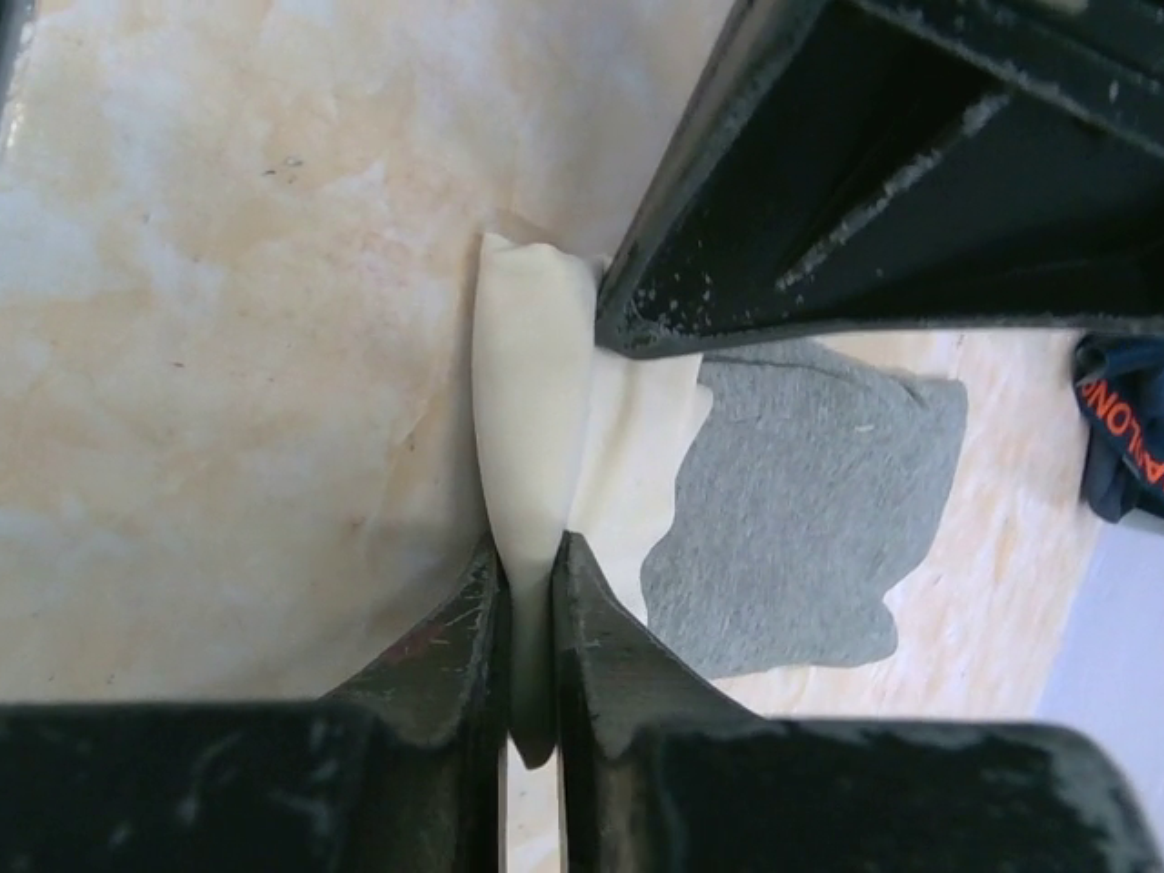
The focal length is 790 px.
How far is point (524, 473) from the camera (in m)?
0.14
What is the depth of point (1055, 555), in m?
0.50
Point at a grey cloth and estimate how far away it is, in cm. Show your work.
Pixel: (817, 471)
Edge pixels: (755, 669), (847, 357)
Size in pixels = √((847 − 755)² + (669 − 357)²) = 325 px
True size ≈ 9.6 cm
Depth = focal length × true size ÷ size in pixels = 790 × 9.6 ÷ 325 = 23.3 cm
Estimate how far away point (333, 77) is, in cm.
10.8
